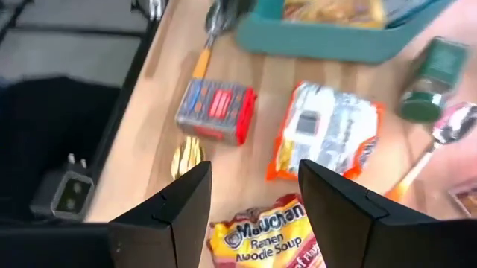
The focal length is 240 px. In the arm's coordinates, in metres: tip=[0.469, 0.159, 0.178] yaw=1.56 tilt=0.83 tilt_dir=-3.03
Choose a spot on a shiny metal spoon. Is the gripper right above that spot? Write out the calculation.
Shiny metal spoon: pixel (452, 126)
Spot straight below the gripper: (267, 217)
Error right in the image ≈ 0.218 m
Error up in the image ≈ 0.099 m
Image right, in the arm's axes = (cos(yaw), sin(yaw)) = (cos(1.56), sin(1.56)) = (0.011, 1.000)
Image up, in the arm's axes = (-sin(yaw), cos(yaw)) = (-1.000, 0.011)
Move = error right * image right + error up * image up = 0.218 * (0.011, 1.000) + 0.099 * (-1.000, 0.011) = (-0.097, 0.219) m
Goal = tip + move = (0.469, 0.159) + (-0.097, 0.219) = (0.372, 0.378) m
Distance to move = sqrt((-0.097)^2 + 0.219^2) = 0.240 m
Lined up (within 0.02 m)? 0.240 >= 0.02, so no
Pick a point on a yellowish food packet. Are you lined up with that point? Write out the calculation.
Yellowish food packet: pixel (265, 239)
Spot straight below the gripper: (267, 217)
Error right in the image ≈ -0.003 m
Error up in the image ≈ -0.020 m
Image right, in the arm's axes = (cos(yaw), sin(yaw)) = (cos(1.56), sin(1.56)) = (0.011, 1.000)
Image up, in the arm's axes = (-sin(yaw), cos(yaw)) = (-1.000, 0.011)
Move = error right * image right + error up * image up = -0.003 * (0.011, 1.000) + (-0.020) * (-1.000, 0.011) = (0.020, -0.003) m
Goal = tip + move = (0.469, 0.159) + (0.020, -0.003) = (0.489, 0.156) m
Distance to move = sqrt(0.020^2 + (-0.003)^2) = 0.02022 m
Lined up (within 0.02 m)? 0.02022 >= 0.02, so no
